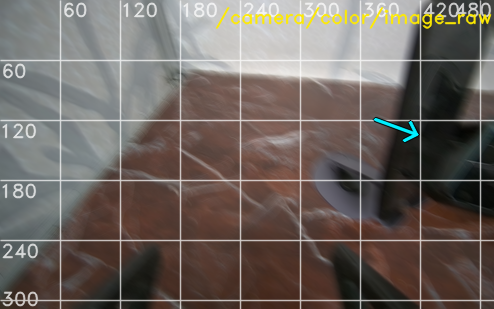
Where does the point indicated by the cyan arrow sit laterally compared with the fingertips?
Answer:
Right 12 cm.
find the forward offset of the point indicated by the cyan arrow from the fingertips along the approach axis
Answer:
5 cm.
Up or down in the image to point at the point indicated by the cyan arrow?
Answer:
Up.
